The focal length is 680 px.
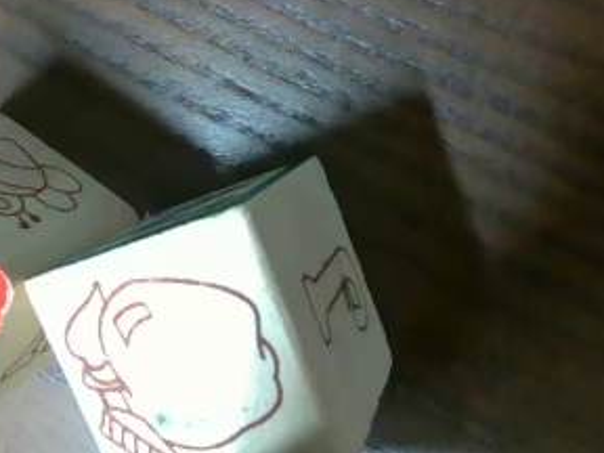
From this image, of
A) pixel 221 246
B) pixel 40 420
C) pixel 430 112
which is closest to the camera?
pixel 221 246

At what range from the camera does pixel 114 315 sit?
0.067m

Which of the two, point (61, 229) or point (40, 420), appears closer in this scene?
point (61, 229)

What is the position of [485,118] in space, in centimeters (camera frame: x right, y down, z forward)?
(2.1, -1.2, 8.2)

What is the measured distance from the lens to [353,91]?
0.085 meters

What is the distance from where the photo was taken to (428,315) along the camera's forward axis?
90 mm

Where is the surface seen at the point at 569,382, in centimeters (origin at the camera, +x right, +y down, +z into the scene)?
(3.3, 2.0, 8.7)

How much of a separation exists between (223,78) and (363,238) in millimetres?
28

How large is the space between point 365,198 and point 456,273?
15 mm

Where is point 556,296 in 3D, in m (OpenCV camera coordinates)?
(0.031, 0.009, 0.085)

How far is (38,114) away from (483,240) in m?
0.065

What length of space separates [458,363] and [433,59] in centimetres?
3.9

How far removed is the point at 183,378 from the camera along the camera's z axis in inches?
2.63

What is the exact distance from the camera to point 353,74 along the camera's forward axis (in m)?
0.085

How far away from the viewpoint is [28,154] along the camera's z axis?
0.310 feet

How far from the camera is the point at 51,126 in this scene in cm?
9.9

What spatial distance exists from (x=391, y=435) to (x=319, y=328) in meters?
0.035

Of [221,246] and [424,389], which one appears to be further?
[424,389]

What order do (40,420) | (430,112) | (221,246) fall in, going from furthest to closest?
(40,420), (430,112), (221,246)

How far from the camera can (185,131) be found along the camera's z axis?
0.093 metres

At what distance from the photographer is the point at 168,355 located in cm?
6.7
